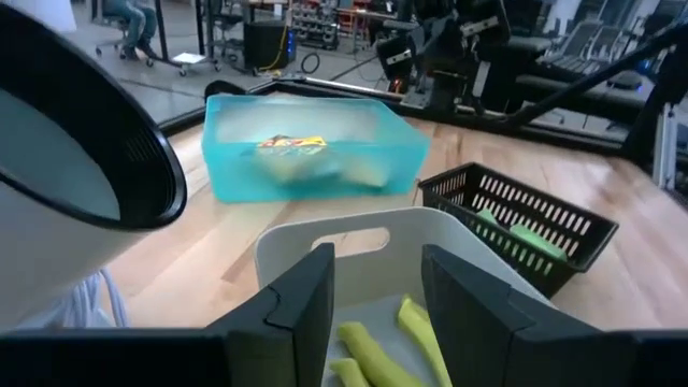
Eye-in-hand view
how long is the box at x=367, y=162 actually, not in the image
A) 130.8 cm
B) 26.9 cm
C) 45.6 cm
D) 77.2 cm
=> B
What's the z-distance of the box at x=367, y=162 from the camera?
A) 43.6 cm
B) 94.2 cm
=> A
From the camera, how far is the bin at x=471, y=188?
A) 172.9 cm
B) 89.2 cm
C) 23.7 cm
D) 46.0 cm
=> D
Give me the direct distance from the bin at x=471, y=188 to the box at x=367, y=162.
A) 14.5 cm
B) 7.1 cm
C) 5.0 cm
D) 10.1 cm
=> A
